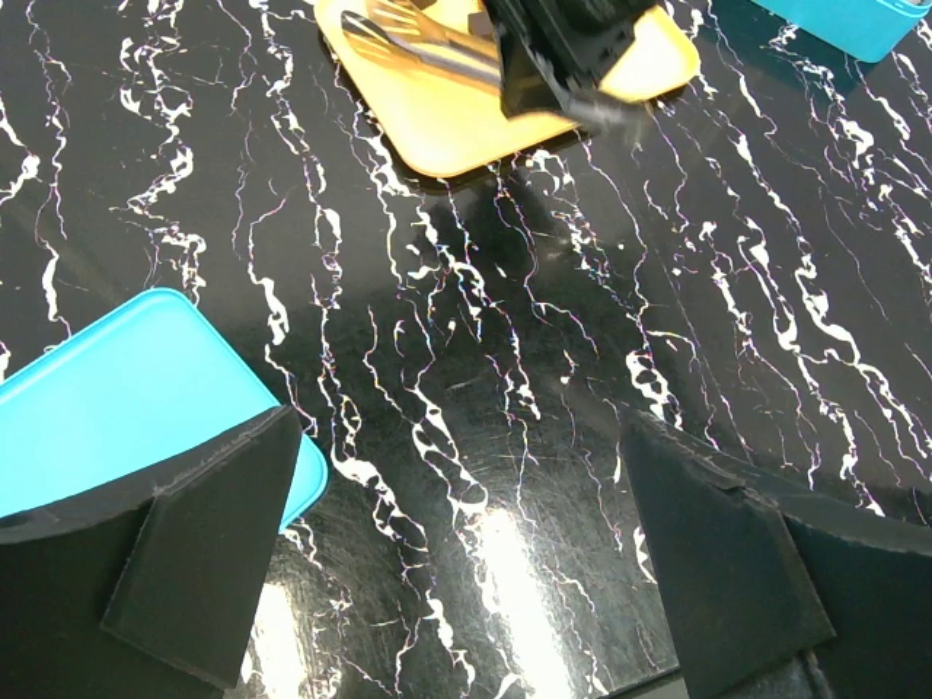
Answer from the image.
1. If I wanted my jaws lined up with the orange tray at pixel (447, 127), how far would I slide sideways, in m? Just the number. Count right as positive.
-0.017
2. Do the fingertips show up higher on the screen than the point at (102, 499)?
yes
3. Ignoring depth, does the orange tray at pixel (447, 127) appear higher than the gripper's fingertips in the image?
yes
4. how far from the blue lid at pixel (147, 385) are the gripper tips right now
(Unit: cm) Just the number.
30.0
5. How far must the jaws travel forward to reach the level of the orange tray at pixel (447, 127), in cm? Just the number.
36.7
